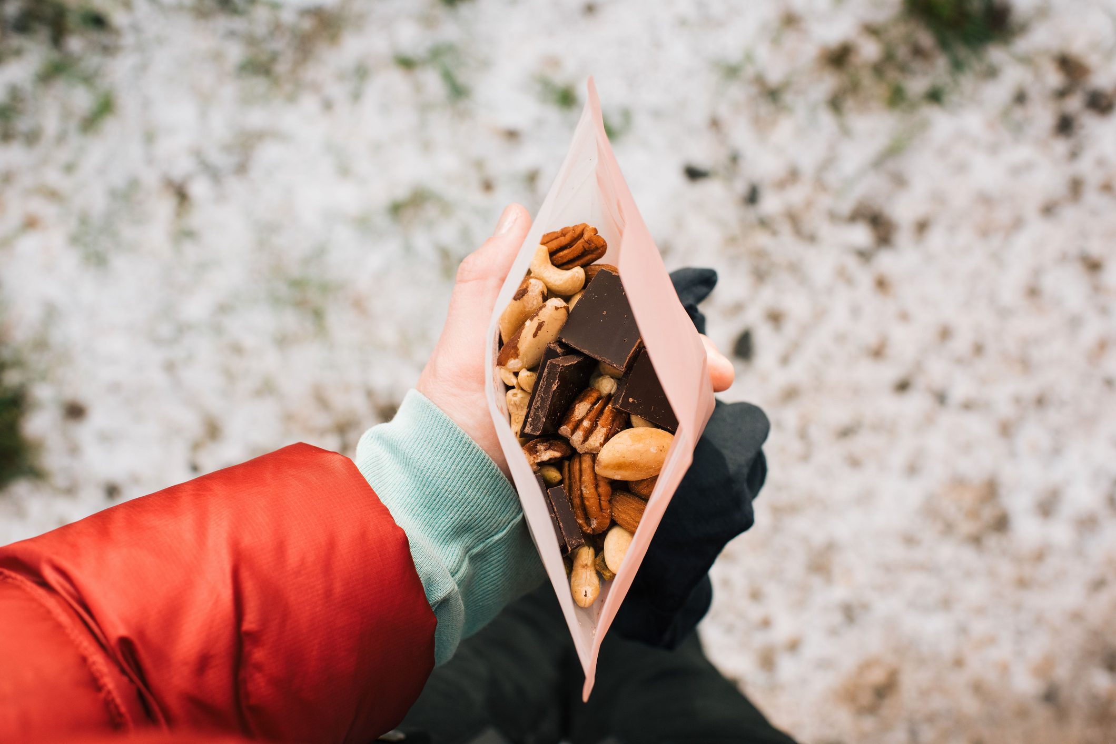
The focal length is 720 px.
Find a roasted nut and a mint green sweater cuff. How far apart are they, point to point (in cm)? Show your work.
Roasted nut: pixel (588, 494), depth ~ 21.5 cm
Mint green sweater cuff: pixel (450, 518), depth ~ 23.4 cm
Gap in the image plane ~ 4.6 cm
Depth gap = 23.4 - 21.5 = 1.9 cm
Distance = sqrt(gap in the image plane**2 + depth gap**2) = sqrt(4.6**2 + 1.9**2) = 5.0 cm
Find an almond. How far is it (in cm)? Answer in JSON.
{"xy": [634, 454], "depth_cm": 20.6}
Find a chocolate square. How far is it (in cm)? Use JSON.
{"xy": [603, 322], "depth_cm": 21.3}
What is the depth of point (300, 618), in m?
0.201
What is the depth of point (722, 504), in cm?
25.1
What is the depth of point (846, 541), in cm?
37.3
